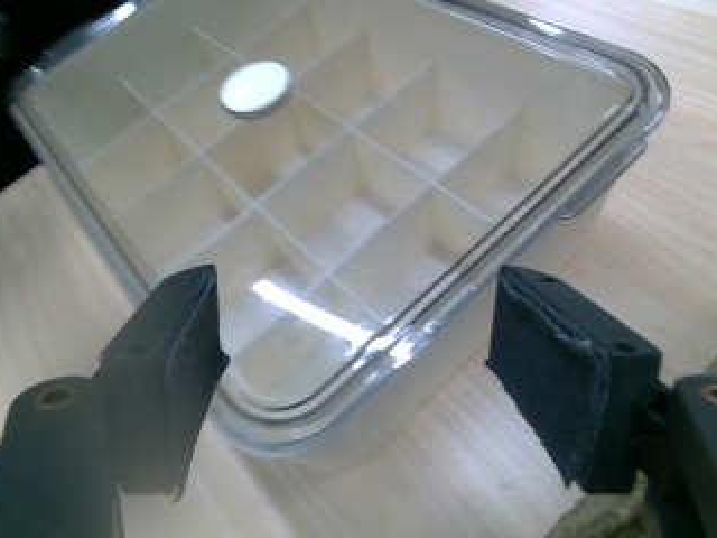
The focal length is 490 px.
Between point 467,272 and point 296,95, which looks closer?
point 467,272

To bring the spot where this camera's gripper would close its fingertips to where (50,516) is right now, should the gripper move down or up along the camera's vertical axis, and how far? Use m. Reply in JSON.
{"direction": "down", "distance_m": 0.019}

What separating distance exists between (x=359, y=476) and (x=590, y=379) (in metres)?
0.160

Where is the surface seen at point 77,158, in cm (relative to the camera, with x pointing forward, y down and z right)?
(23.6, -5.7, -14.4)

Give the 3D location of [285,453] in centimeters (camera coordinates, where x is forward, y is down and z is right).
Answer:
(14.5, 5.6, -2.2)

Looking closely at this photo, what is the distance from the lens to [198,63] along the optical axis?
33.4 cm

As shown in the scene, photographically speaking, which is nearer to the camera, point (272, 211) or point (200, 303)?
point (200, 303)

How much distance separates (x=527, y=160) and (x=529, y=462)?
14.6 cm

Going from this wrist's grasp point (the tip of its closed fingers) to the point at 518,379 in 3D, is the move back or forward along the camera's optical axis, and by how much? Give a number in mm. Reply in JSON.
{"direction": "back", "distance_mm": 20}

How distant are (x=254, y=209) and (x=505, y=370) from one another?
0.545ft

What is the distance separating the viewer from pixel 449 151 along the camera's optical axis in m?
0.288

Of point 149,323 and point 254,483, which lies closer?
point 149,323

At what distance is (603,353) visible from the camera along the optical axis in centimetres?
7.1

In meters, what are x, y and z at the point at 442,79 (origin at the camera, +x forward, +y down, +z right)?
(0.269, -0.103, 0.045)

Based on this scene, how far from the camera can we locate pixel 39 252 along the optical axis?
0.317 meters

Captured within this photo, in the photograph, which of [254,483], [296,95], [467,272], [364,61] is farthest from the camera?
[364,61]

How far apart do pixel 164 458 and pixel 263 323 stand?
18.6 centimetres

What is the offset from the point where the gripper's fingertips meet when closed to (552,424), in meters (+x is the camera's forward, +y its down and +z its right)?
(-0.029, 0.020, 0.033)

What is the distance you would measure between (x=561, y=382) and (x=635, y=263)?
0.188 meters

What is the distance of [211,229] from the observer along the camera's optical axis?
0.286 m

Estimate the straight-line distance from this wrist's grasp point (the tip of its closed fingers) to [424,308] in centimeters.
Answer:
5.1

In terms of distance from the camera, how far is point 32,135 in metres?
0.245

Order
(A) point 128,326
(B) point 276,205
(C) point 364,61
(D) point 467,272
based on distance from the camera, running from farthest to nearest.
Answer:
(C) point 364,61 > (B) point 276,205 > (D) point 467,272 > (A) point 128,326

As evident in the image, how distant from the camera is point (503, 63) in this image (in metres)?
0.232

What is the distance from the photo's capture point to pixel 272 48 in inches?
12.50

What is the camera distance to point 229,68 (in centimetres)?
30.6

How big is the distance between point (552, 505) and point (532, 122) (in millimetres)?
168
